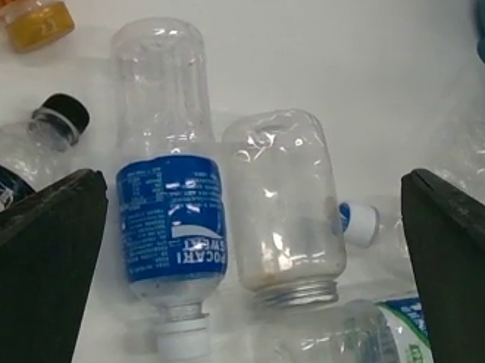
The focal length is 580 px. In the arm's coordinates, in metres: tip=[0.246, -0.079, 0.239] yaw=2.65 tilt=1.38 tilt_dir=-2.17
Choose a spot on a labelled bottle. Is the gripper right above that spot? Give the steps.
Labelled bottle: pixel (335, 360)
Going straight down, the gripper lands at: (70, 297)
Error right in the image ≈ 0.147 m
Error up in the image ≈ -0.033 m
Image right, in the arm's axes = (cos(yaw), sin(yaw)) = (cos(2.65), sin(2.65)) = (-0.882, 0.472)
Image up, in the arm's axes = (-sin(yaw), cos(yaw)) = (-0.472, -0.882)
Move = error right × image right + error up × image up = 0.147 × (-0.882, 0.472) + (-0.033) × (-0.472, -0.882) = (-0.114, 0.098) m
New position = tip + move = (0.246, -0.079) + (-0.114, 0.098) = (0.132, 0.019) m
Distance to move = √((-0.114)² + 0.098²) = 0.150 m
Lined up (within 0.02 m)? 0.150 ≥ 0.02, so no
